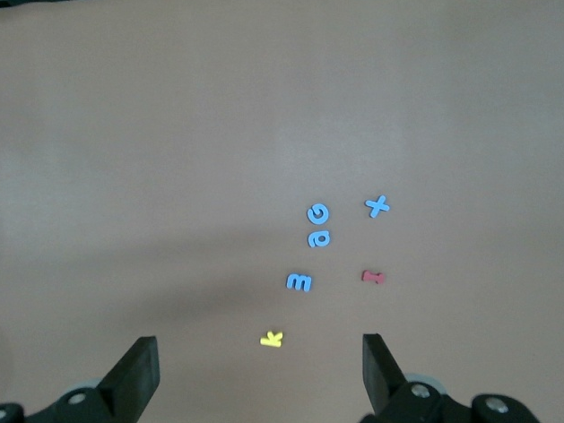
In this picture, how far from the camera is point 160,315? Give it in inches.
Around 21.7 inches.
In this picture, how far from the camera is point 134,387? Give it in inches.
Around 4.9 inches.
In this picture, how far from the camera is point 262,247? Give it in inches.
Around 21.5 inches.
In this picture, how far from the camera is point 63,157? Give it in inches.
Around 21.1 inches.
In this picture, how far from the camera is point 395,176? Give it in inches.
Around 21.3 inches.
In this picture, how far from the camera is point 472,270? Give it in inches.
Around 21.6 inches.
